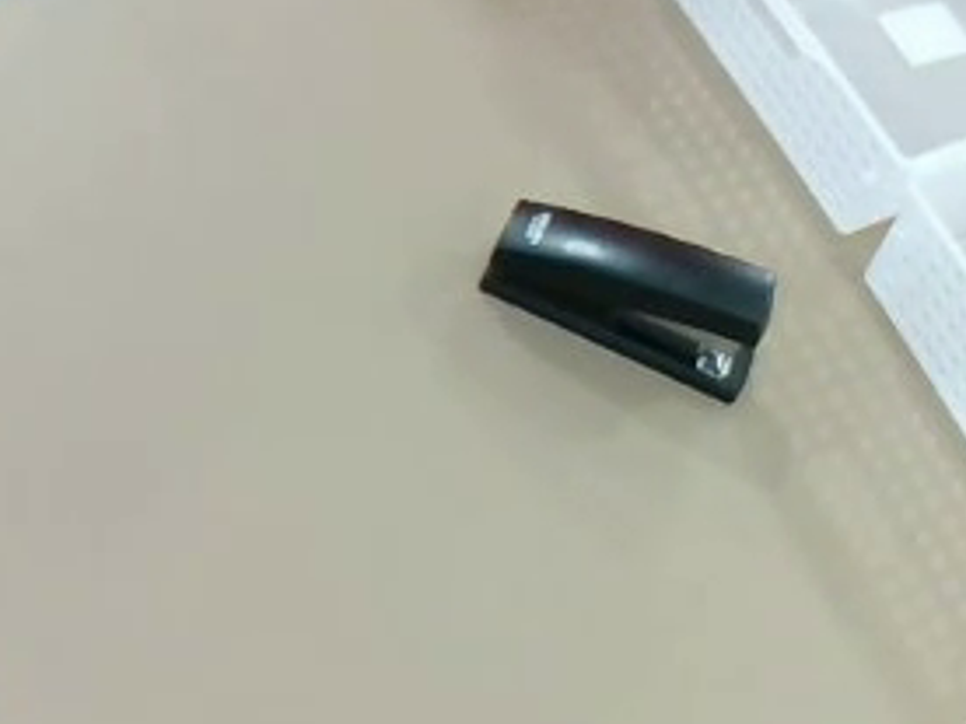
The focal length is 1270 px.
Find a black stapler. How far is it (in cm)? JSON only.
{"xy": [673, 306], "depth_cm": 49.6}
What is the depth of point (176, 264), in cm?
51.6
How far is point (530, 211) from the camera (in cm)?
51.0
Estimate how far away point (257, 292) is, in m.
0.52
